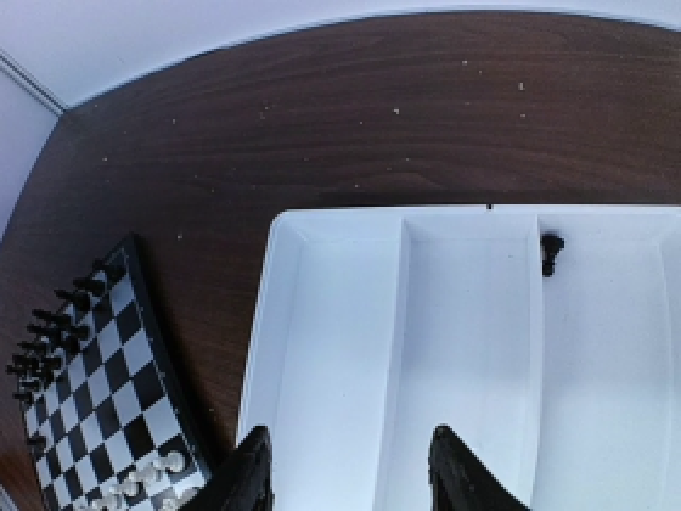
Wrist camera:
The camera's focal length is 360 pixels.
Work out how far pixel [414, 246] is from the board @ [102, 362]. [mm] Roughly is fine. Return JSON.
{"value_mm": 289}
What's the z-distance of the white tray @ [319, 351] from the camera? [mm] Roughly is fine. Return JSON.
{"value_mm": 229}
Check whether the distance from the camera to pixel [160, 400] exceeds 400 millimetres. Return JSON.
{"value": false}
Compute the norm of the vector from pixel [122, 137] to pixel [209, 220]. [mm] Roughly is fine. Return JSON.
{"value_mm": 269}
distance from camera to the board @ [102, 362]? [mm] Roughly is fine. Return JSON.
{"value_mm": 268}
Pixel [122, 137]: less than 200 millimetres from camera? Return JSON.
{"value": false}
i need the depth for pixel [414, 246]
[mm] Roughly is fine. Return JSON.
{"value_mm": 232}
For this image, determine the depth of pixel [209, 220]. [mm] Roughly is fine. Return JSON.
{"value_mm": 307}
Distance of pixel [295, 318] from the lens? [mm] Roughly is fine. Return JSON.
{"value_mm": 243}
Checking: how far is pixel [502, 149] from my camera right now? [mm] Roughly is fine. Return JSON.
{"value_mm": 246}
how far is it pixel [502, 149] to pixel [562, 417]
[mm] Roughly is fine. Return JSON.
{"value_mm": 189}
